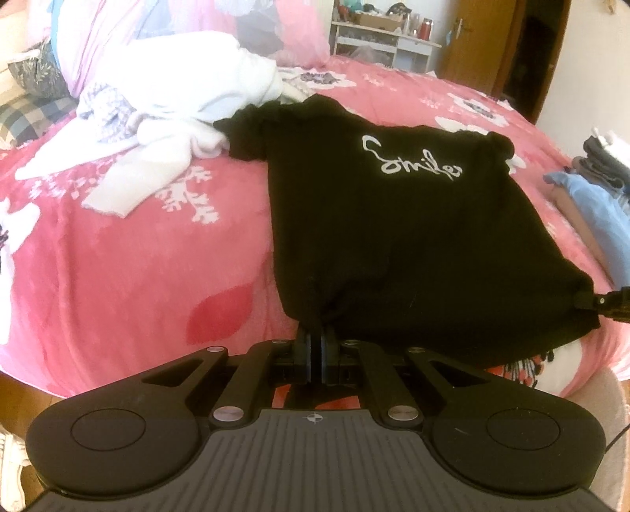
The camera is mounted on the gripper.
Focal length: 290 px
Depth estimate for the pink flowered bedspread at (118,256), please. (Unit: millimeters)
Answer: 216 mm
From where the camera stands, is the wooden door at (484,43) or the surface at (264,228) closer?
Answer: the surface at (264,228)
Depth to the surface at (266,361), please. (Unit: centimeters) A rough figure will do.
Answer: 9 cm
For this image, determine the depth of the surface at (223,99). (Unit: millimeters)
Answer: 350 mm
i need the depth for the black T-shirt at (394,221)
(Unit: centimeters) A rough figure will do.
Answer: 27 cm
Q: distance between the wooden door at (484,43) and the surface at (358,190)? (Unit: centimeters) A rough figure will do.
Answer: 249 cm
